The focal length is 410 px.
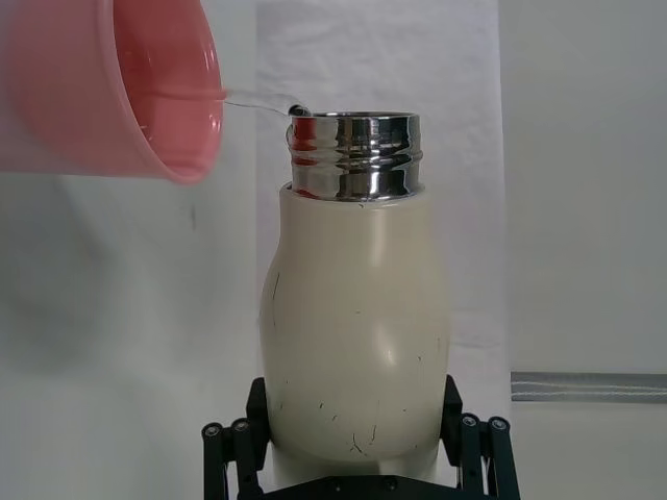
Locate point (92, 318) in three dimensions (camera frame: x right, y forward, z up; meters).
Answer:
(-0.123, 0.204, -0.031)

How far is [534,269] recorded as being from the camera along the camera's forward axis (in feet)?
2.463

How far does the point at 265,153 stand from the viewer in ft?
1.817

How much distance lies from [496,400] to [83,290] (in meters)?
0.476

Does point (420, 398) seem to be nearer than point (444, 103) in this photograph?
Yes

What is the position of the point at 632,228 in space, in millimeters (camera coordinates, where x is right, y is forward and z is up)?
(537, 741, 51)

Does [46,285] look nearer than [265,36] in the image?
Yes

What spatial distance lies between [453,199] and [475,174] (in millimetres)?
43

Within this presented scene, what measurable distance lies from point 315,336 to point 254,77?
1.431ft

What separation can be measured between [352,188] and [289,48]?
51.6 cm

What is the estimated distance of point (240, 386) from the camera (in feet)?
1.350

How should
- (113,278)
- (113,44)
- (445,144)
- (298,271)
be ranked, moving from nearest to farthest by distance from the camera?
(113,44) < (298,271) < (113,278) < (445,144)

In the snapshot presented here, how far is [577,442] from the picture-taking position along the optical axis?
72.0 cm

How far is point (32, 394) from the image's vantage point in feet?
0.552

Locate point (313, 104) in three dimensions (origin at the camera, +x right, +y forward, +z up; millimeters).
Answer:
(-32, 550, 204)

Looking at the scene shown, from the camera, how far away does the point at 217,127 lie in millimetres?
154

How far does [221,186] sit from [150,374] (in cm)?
18.3

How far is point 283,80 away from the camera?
1.823ft

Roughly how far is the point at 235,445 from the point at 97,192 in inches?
5.82

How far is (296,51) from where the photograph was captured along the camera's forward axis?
555 millimetres

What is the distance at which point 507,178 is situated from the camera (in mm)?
769

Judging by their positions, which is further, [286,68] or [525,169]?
[525,169]

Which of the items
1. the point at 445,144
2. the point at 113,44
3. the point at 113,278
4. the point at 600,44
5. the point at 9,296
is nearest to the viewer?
the point at 113,44
